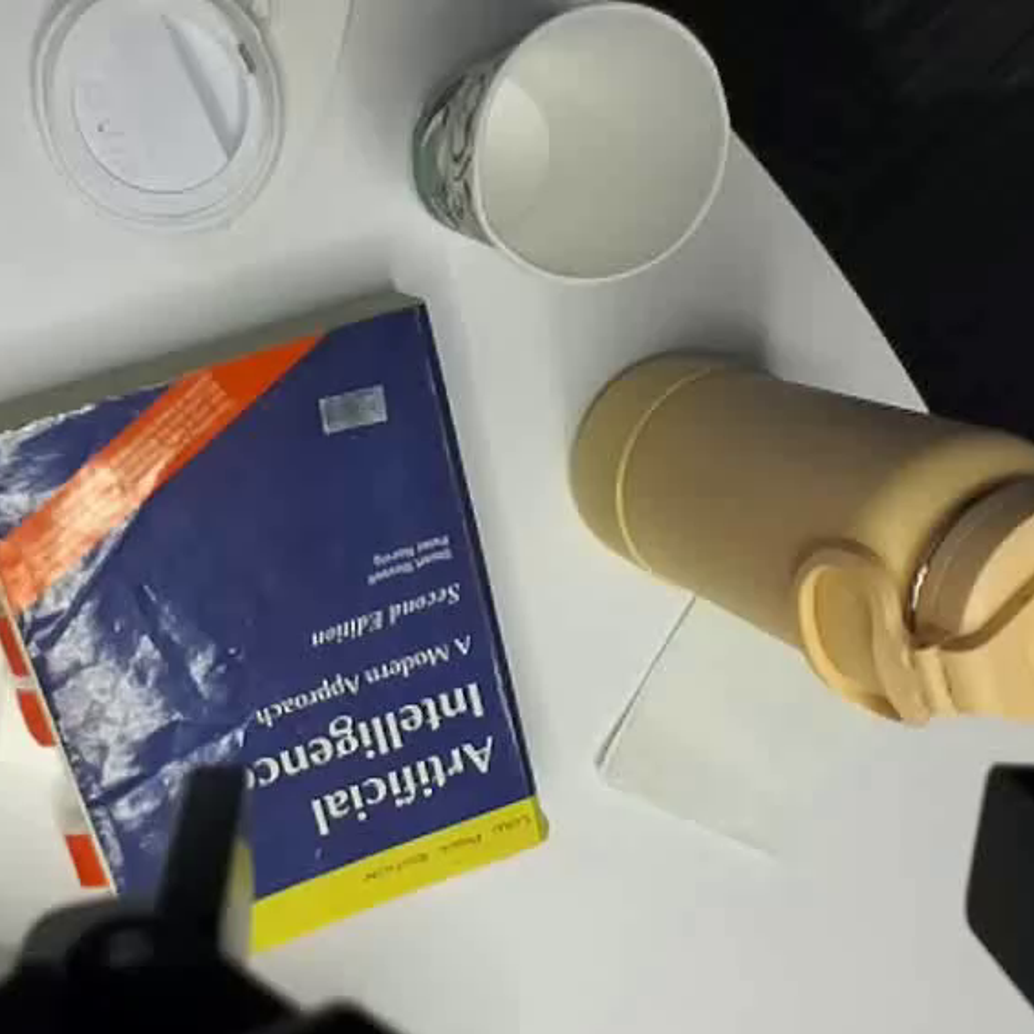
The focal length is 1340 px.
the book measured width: 18.1 centimeters.
